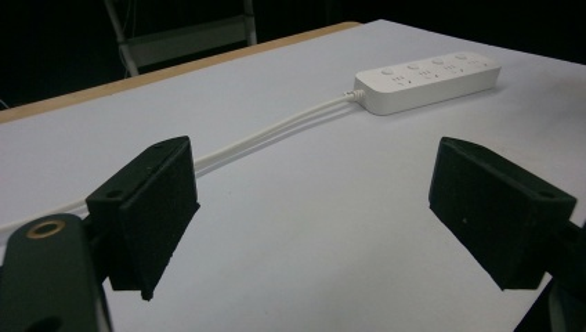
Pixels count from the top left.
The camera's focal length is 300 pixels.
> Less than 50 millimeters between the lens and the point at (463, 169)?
no
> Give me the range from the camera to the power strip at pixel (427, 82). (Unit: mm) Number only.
372
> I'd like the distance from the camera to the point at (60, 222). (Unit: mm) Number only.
65
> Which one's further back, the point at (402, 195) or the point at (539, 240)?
point at (402, 195)
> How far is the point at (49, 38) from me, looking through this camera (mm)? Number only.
1513
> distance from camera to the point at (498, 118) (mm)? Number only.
360
